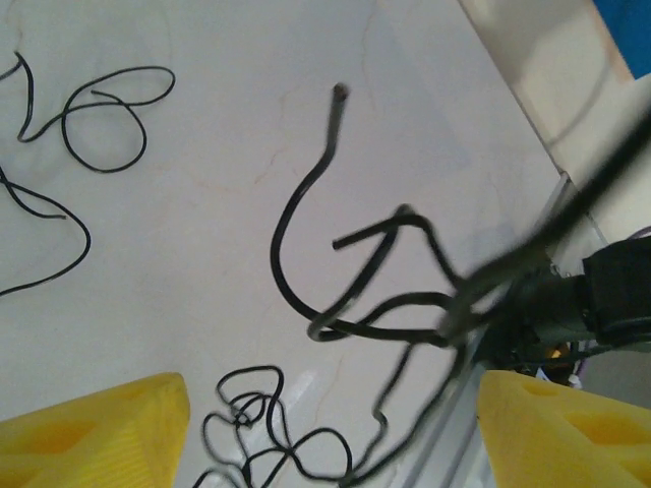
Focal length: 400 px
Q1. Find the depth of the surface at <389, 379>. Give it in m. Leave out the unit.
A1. 0.291

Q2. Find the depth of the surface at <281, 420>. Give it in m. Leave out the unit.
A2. 0.234

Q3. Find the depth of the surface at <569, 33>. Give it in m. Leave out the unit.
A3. 0.533

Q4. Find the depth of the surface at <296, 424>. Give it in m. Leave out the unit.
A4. 0.239

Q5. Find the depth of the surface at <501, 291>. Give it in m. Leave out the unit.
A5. 0.417

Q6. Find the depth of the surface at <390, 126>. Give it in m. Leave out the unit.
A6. 0.382

